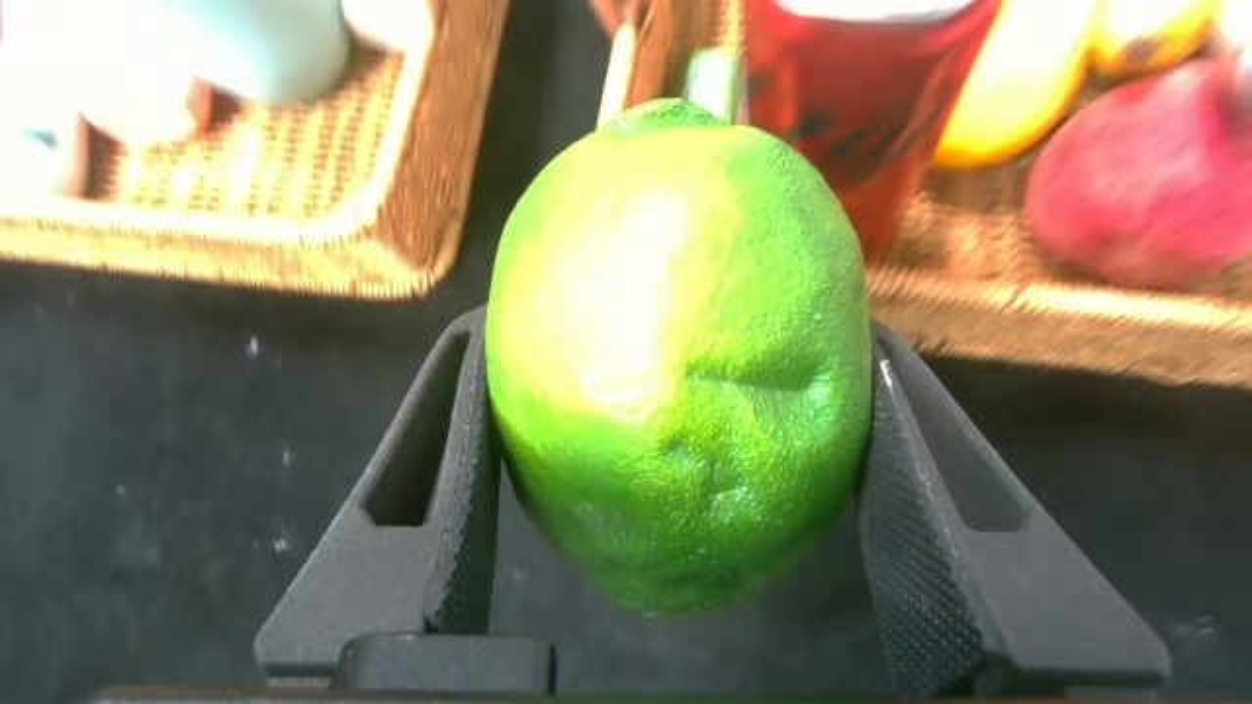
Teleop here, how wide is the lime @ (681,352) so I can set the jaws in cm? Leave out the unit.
6.3
